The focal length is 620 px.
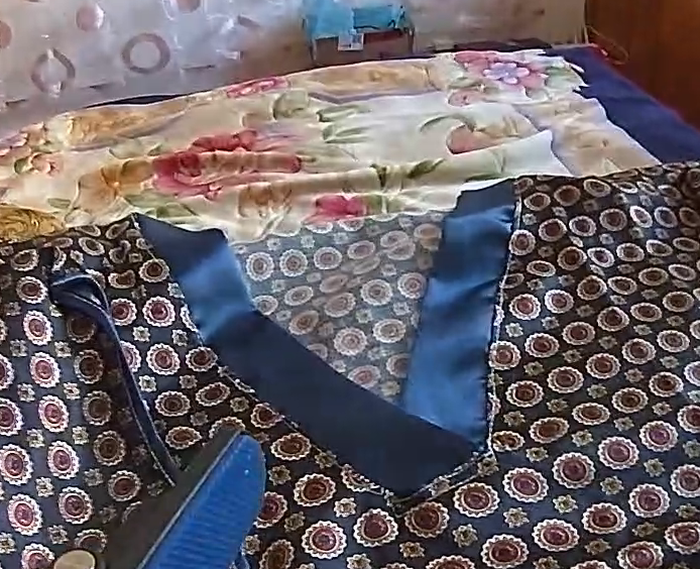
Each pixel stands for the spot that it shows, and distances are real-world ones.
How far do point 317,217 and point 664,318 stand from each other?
612mm

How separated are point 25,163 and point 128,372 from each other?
3.133 feet

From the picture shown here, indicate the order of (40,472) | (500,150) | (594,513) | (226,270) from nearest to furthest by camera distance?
(594,513), (40,472), (226,270), (500,150)

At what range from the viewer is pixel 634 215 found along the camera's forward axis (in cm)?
31.3

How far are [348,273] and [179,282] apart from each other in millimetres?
84

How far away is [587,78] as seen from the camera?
1171 millimetres

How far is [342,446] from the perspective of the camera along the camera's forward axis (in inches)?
8.94

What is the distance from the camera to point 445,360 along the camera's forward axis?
25.5 cm

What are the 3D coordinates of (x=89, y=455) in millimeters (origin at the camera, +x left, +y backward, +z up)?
(109, -231, -67)

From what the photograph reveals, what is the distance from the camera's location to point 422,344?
26.4 centimetres

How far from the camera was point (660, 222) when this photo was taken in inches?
12.16

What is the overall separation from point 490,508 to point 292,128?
933 millimetres

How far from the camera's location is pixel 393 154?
946mm

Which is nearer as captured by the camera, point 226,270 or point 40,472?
point 40,472

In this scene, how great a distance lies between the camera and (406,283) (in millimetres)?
295

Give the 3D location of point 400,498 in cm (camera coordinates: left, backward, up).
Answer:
(-1.5, -20.5, -7.3)

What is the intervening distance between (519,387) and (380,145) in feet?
2.566

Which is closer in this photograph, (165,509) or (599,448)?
(165,509)

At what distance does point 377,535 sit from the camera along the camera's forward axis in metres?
0.195

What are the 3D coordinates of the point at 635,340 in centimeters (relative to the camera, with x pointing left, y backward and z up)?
(-12.2, -24.7, -2.5)

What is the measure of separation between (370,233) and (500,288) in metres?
0.079

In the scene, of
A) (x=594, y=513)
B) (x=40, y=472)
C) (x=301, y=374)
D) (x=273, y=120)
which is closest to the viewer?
(x=594, y=513)
